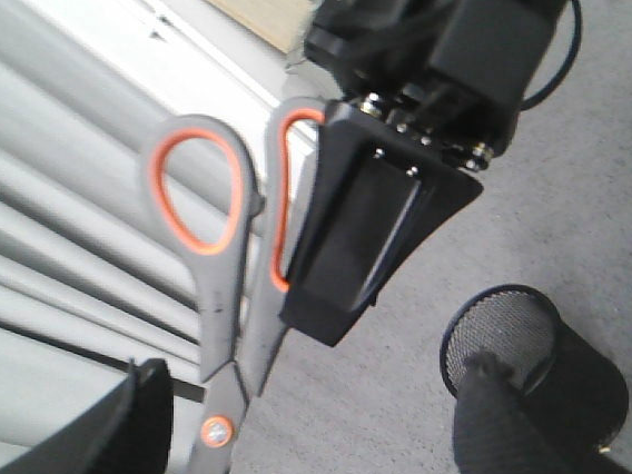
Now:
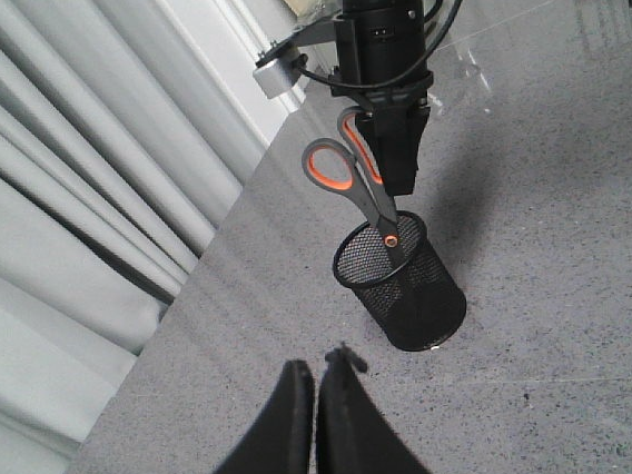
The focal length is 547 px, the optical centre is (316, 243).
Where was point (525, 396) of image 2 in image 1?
out of view
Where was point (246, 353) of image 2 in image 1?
[348, 473]
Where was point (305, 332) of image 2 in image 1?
[413, 437]
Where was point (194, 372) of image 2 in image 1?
out of view
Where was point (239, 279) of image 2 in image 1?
[311, 372]
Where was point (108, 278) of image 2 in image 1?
hidden
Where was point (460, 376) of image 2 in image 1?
out of view
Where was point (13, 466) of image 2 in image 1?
out of view
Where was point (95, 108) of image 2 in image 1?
[107, 224]
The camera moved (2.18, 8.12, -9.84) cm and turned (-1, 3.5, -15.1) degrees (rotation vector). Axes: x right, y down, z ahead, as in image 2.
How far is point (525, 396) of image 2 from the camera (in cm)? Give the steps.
Match in image 1: out of view, so can't triangulate
Depth by eye ≈ 40.3 cm
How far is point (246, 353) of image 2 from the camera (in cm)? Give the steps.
Match in image 1: (348, 473)
Lens distortion: small
Without the rotation = (348, 473) rotated by (1, -3.5, 15.1) degrees = (255, 458)
Parallax in y = 458 − 353 = 105 px
Pixels from centre = 458 − 243 = 215 px
Depth = (focal length × move down − pixels from centre × move ahead) ÷ parallax = (547 × 8.12 − 215 × (-9.84)) ÷ 105 = (4441.64 − (-2115.6)) ÷ 105 = 6557.24 ÷ 105 = 62.4 cm
